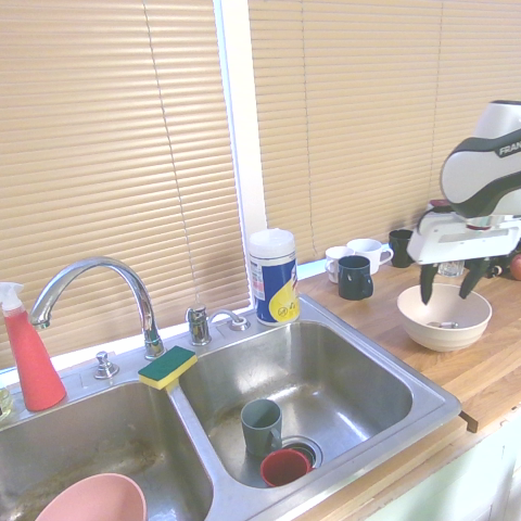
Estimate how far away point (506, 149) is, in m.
0.480
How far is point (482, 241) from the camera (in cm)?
71.9
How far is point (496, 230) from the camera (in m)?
0.718
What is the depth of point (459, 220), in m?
0.682
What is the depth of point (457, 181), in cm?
54.0
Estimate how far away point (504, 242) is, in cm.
73.6
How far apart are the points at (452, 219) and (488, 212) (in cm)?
13.7
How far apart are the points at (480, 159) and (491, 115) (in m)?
0.137
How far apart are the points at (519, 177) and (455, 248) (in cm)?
25.1
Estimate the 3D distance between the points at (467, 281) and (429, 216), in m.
0.195
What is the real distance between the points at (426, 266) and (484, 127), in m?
0.243
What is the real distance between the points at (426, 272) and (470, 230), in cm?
10.4
